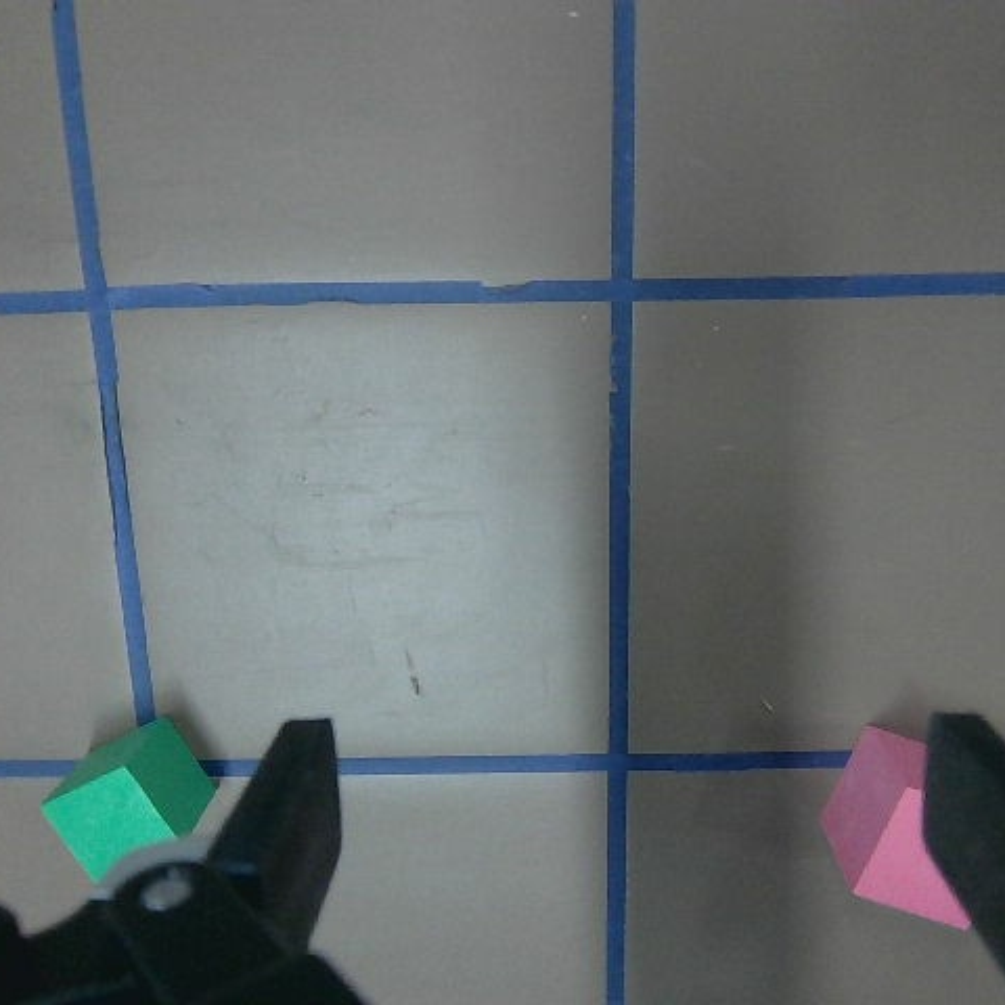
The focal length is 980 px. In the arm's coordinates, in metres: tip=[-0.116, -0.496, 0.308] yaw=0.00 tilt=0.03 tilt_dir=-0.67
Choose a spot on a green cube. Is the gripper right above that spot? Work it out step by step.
Green cube: pixel (139, 790)
Spot straight below the gripper: (585, 438)
Gap right in the image: about -0.209 m
Gap up in the image: about -0.154 m
Image right, in the arm's axes = (cos(yaw), sin(yaw)) = (cos(0.00), sin(0.00)) = (1.000, 0.000)
Image up, in the arm's axes = (-sin(yaw), cos(yaw)) = (0.000, 1.000)
Move = gap right * image right + gap up * image up = -0.209 * (1.000, 0.000) + (-0.154) * (0.000, 1.000) = (-0.209, -0.154) m
Goal = tip + move = (-0.116, -0.496) + (-0.209, -0.154) = (-0.325, -0.650) m
Distance to move = sqrt((-0.209)^2 + (-0.154)^2) = 0.260 m
Lined up (within 0.02 m)? 0.260 >= 0.02, so no
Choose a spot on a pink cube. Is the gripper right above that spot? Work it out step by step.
Pink cube: pixel (874, 811)
Spot straight below the gripper: (585, 438)
Gap right in the image: about 0.132 m
Gap up in the image: about -0.173 m
Image right, in the arm's axes = (cos(yaw), sin(yaw)) = (cos(0.00), sin(0.00)) = (1.000, 0.000)
Image up, in the arm's axes = (-sin(yaw), cos(yaw)) = (0.000, 1.000)
Move = gap right * image right + gap up * image up = 0.132 * (1.000, 0.000) + (-0.173) * (0.000, 1.000) = (0.132, -0.173) m
Goal = tip + move = (-0.116, -0.496) + (0.132, -0.173) = (0.016, -0.669) m
Distance to move = sqrt(0.132^2 + (-0.173)^2) = 0.218 m
Lined up (within 0.02 m)? 0.218 >= 0.02, so no
